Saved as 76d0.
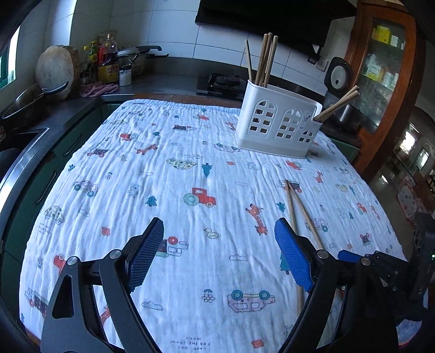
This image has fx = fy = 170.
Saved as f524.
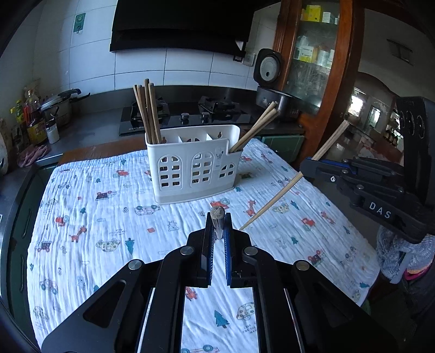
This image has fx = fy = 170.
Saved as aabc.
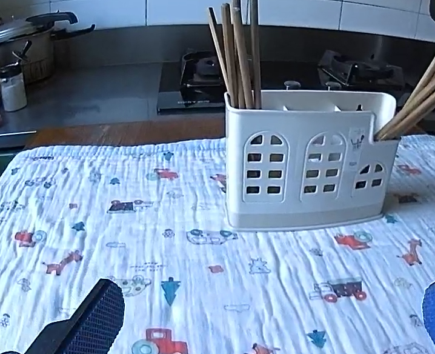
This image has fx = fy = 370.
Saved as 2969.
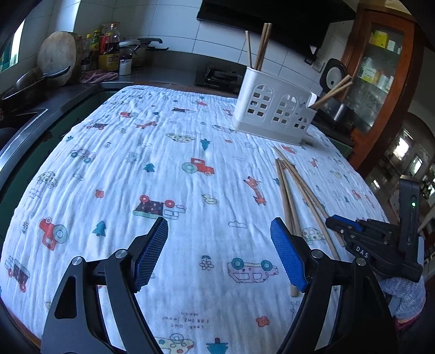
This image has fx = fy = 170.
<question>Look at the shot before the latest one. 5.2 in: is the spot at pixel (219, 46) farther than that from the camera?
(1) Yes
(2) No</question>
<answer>(1) Yes</answer>
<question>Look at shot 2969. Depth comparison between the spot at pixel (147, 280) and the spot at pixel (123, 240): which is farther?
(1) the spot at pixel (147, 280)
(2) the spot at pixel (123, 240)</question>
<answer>(2) the spot at pixel (123, 240)</answer>
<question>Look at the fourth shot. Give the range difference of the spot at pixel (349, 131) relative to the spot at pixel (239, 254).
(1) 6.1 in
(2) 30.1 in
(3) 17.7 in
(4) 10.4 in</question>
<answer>(2) 30.1 in</answer>
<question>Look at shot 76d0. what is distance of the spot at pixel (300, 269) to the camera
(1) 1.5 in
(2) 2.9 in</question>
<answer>(2) 2.9 in</answer>
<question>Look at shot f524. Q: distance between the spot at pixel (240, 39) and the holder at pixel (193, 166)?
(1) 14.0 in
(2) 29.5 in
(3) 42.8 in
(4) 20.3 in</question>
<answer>(3) 42.8 in</answer>
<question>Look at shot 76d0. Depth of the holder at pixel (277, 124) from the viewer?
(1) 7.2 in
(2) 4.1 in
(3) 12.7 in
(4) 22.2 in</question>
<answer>(3) 12.7 in</answer>
